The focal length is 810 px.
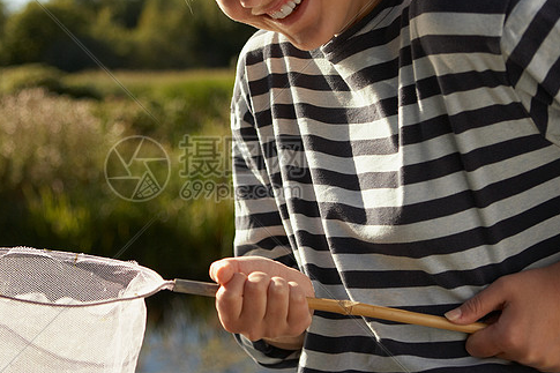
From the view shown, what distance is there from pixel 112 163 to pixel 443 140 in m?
4.13

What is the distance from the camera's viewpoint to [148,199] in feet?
14.6

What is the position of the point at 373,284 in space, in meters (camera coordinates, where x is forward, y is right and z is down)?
(0.93, 0.10, 0.11)

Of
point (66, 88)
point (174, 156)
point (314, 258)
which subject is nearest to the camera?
point (314, 258)

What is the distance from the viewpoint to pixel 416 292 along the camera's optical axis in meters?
0.90

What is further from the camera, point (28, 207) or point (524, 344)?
point (28, 207)

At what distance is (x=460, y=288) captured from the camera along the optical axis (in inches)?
34.3

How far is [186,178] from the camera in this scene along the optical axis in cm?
473

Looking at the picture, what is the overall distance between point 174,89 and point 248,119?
6772mm

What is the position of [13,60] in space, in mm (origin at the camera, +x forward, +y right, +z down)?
(9748, -3309, -1564)

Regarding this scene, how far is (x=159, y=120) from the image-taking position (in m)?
6.33

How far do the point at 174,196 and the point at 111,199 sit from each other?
40cm

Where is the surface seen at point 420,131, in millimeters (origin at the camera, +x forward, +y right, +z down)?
(860, 146, -58)

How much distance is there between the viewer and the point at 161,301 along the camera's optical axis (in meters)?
4.24

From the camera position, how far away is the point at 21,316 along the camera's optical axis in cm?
95

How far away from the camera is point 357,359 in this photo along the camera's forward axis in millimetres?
921

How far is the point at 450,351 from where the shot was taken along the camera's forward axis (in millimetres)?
869

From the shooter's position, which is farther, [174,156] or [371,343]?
[174,156]

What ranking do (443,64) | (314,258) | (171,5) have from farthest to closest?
1. (171,5)
2. (314,258)
3. (443,64)

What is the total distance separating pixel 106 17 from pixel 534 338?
1209 cm

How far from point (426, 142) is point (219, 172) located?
12.0 feet

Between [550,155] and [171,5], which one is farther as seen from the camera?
[171,5]

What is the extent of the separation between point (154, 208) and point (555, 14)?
12.3 ft
